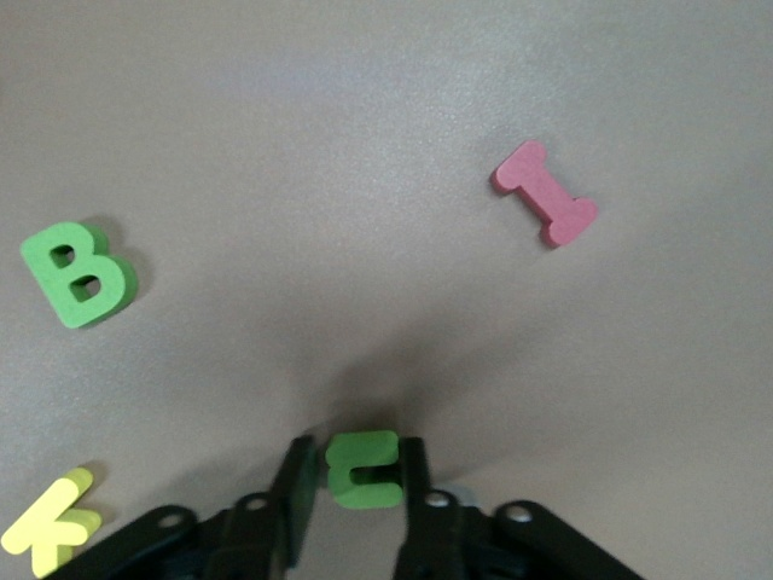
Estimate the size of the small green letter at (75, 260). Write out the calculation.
Real span ≈ 3.2 cm
Endpoints: (54, 225), (109, 314)
Span in the image = √((109 − 54)² + (314 − 225)²) = 105 px
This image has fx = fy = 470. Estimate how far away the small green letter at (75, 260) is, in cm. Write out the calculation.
Depth = focal length × real span ÷ span in the image = 470 × 3.2 ÷ 105 = 14.3 cm
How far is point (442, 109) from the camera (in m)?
0.144
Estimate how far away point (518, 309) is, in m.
0.152
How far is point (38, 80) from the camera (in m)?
0.143
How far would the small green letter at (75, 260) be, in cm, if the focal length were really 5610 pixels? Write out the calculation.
Depth = focal length × real span ÷ span in the image = 5610 × 3.2 ÷ 105 = 171.0 cm
